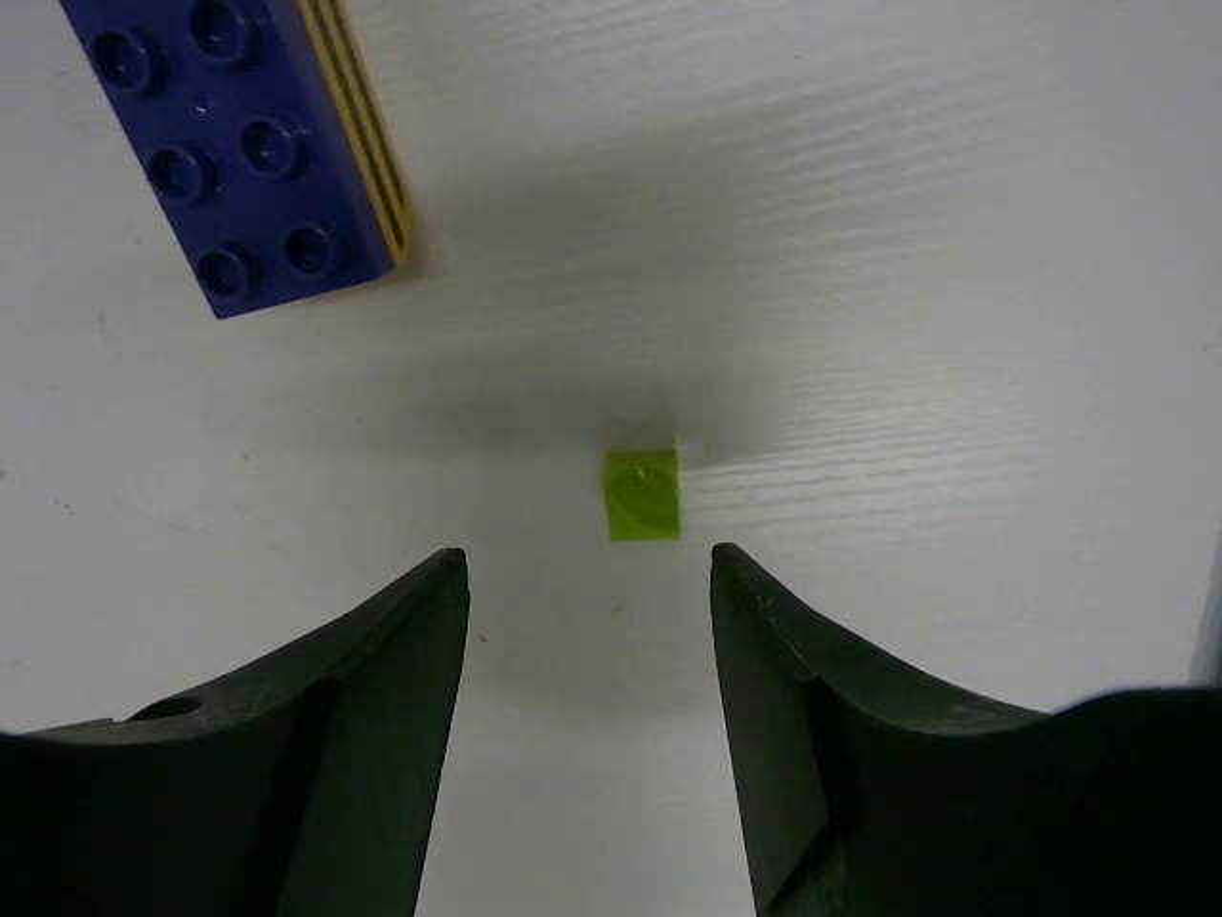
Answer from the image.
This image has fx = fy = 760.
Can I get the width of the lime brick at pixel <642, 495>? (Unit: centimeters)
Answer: 1.7 centimeters.
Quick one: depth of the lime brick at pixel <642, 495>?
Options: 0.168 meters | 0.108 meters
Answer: 0.168 meters
